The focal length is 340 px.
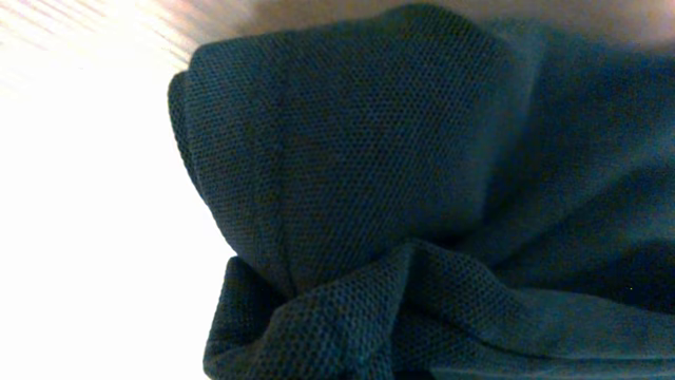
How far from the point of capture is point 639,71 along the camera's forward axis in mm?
122

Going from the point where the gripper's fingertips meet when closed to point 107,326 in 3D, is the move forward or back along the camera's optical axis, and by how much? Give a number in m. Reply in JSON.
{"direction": "forward", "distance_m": 0.030}

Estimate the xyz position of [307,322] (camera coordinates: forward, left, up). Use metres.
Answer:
(0.064, 0.006, -0.025)

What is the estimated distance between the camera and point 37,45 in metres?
0.095

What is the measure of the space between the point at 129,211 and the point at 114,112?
0.106 feet

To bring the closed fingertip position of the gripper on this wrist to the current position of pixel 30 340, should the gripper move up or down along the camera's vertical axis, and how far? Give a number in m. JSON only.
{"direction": "down", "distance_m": 0.020}

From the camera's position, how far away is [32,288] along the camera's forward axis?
117mm

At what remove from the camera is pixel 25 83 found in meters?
0.098

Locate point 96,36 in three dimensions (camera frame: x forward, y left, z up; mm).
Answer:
(97, 70, 44)

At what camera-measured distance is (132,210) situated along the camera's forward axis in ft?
0.372

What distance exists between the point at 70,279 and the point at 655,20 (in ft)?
0.735

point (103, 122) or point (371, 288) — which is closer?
point (371, 288)

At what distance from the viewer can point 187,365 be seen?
0.444ft

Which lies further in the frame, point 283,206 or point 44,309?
point 44,309

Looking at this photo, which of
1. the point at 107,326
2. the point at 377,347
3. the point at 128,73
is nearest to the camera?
the point at 377,347

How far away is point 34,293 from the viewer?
0.117 m

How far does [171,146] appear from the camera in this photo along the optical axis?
0.109m

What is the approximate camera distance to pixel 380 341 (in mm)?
65

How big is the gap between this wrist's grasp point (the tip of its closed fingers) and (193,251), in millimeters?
58

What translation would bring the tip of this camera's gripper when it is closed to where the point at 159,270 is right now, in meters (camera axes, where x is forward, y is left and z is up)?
(0.026, 0.063, 0.005)

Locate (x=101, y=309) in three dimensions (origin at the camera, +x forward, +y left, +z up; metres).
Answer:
(0.123, 0.086, -0.043)

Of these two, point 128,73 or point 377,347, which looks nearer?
point 377,347

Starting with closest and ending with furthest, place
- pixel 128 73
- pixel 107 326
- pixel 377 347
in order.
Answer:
pixel 377 347 < pixel 128 73 < pixel 107 326

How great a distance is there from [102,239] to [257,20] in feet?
0.289

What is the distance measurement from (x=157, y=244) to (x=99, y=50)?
6.3 cm

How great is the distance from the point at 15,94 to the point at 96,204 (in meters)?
0.038

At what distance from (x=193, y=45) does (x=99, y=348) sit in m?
0.116
